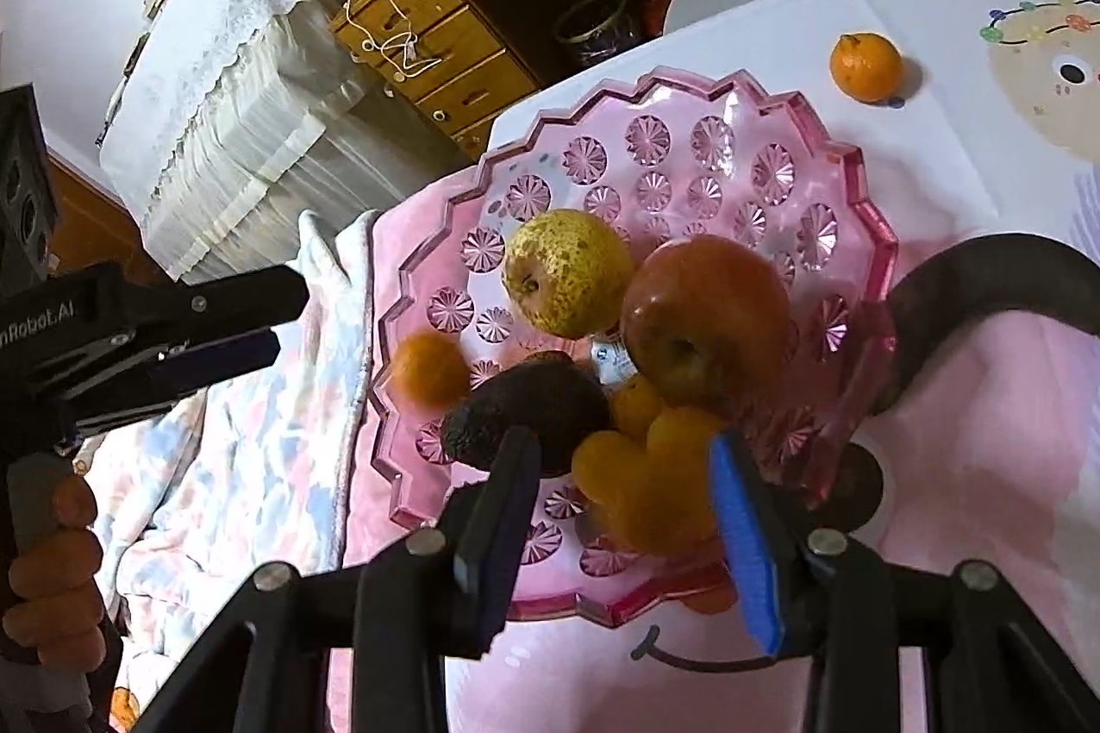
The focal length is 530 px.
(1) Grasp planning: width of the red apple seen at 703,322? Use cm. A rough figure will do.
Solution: Something like 7 centimeters.
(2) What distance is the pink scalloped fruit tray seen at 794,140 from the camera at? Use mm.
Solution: I'd say 220 millimeters.
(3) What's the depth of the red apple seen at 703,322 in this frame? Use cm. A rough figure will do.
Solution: I'd estimate 19 centimeters.
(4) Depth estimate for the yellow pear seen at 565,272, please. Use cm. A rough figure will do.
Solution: Maybe 25 centimeters.
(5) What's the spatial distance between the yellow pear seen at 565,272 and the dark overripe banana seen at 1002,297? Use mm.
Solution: About 204 millimeters apart.
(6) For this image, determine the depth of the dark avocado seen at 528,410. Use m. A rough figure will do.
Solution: Somewhere near 0.23 meters.
